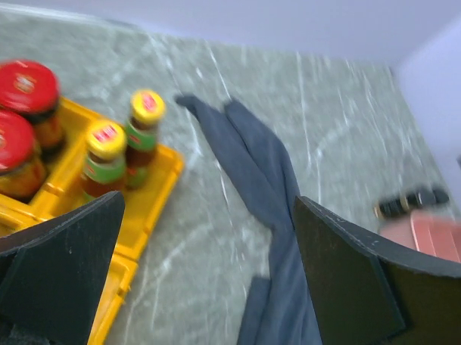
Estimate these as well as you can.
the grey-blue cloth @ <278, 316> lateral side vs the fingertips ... Right.
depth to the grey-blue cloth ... 16.7 inches.
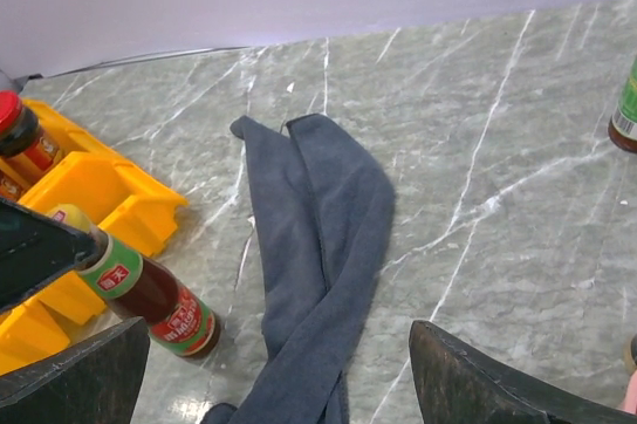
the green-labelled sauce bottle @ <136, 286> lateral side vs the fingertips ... Left.
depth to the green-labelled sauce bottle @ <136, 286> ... 12.8 inches.
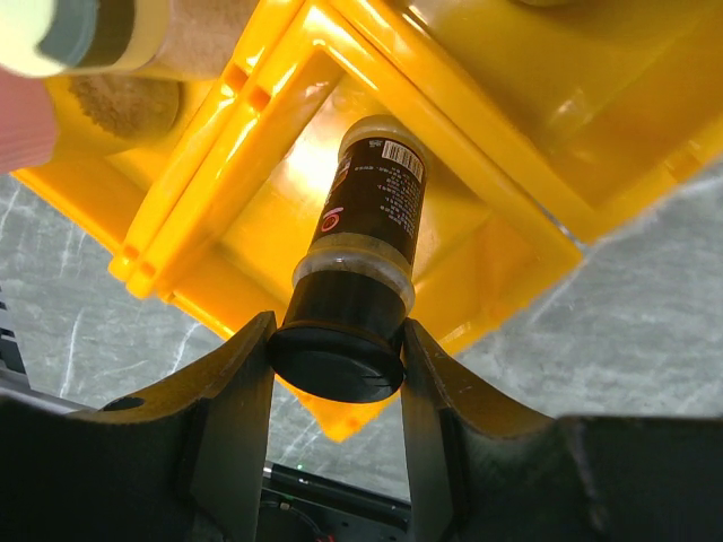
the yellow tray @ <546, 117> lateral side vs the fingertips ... Right.
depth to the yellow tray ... 7.7 inches.
